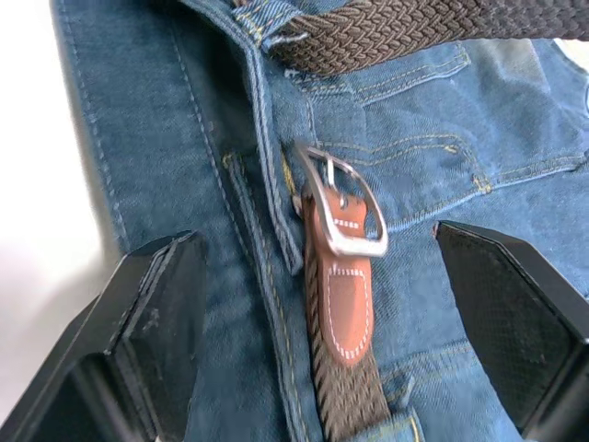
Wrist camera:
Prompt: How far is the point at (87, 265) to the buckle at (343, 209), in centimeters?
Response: 7.6 cm

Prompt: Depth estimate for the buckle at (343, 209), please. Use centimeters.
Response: 11.3 cm

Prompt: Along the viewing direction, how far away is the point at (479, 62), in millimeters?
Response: 244 mm

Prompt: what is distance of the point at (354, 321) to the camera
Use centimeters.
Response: 10.3 cm

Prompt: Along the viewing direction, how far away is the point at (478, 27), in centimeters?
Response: 13.9 cm

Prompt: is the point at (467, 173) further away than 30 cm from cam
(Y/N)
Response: N

